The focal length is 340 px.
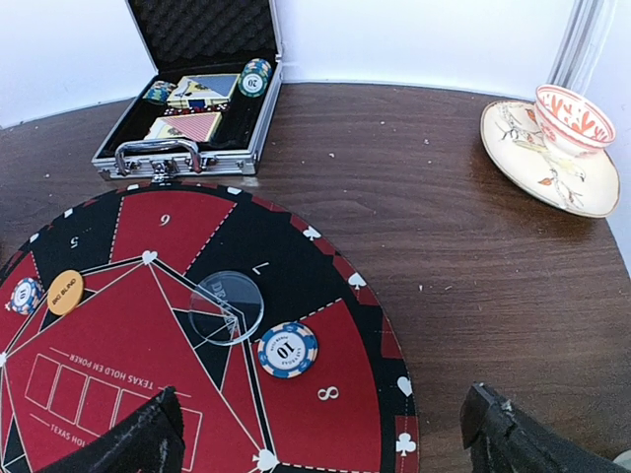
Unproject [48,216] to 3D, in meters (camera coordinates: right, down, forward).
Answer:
(-0.341, -0.022, 0.324)

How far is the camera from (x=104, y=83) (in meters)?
0.469

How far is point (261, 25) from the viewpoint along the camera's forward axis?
0.386 metres

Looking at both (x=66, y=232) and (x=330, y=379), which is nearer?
(x=330, y=379)

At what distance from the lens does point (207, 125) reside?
1.174 feet

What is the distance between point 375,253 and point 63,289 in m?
0.302

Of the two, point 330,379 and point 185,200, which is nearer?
point 330,379

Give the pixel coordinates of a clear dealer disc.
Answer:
(226, 306)

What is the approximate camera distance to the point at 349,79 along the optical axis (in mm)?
458

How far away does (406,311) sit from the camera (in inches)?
9.80

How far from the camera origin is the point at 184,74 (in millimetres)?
430

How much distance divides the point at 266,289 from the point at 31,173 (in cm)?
44.6

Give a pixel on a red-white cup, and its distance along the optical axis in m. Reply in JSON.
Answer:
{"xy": [572, 118], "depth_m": 0.338}

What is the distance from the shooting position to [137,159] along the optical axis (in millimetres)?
320

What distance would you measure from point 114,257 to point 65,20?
1.448 ft

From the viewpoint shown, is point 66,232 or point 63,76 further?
point 63,76

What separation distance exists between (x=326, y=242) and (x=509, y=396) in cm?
19.6

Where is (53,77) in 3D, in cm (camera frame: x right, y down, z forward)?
(-50.6, -29.7, 44.4)

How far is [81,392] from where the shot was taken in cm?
20.7
